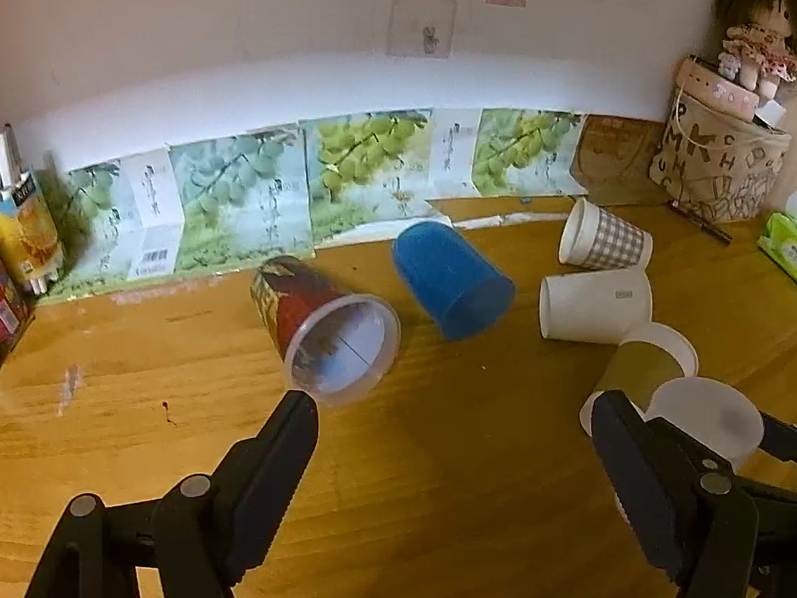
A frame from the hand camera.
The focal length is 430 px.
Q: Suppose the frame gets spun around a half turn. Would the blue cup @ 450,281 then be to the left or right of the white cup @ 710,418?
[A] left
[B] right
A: [B]
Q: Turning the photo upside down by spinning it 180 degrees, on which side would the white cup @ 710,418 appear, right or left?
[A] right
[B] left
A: [B]
